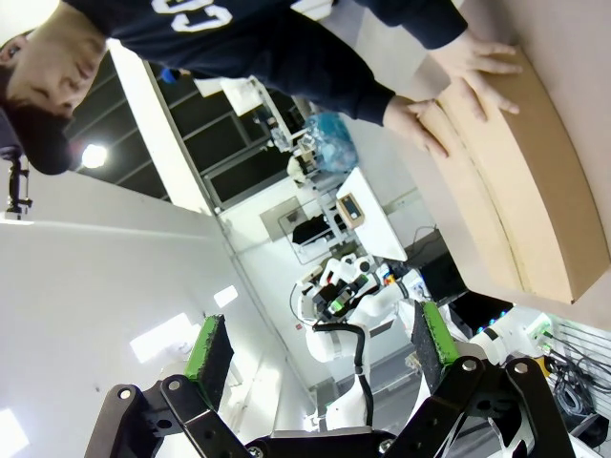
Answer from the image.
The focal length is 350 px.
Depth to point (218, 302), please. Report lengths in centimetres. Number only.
398
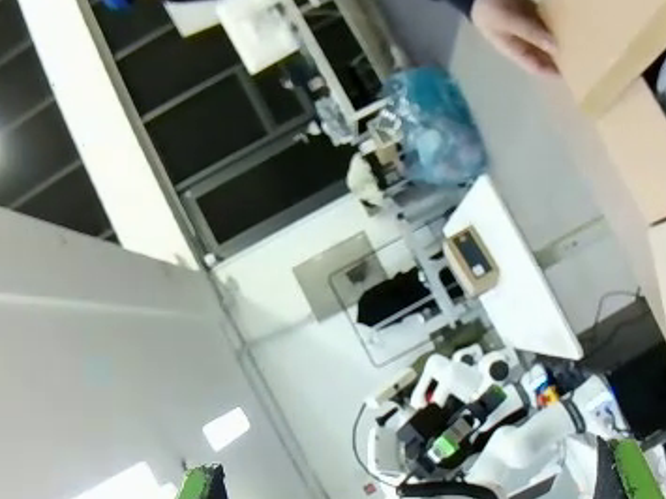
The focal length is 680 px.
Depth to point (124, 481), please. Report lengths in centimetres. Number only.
276
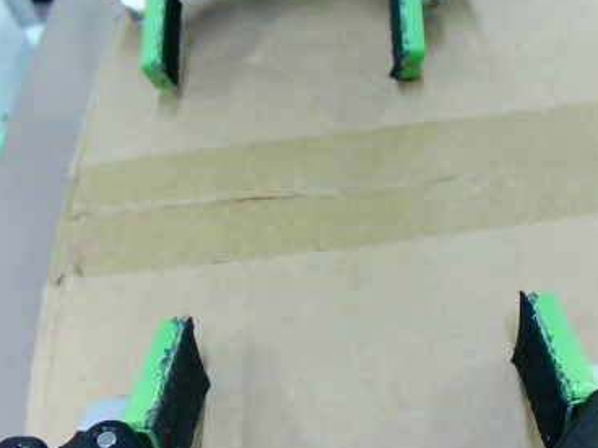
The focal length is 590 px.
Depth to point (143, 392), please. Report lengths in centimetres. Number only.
12
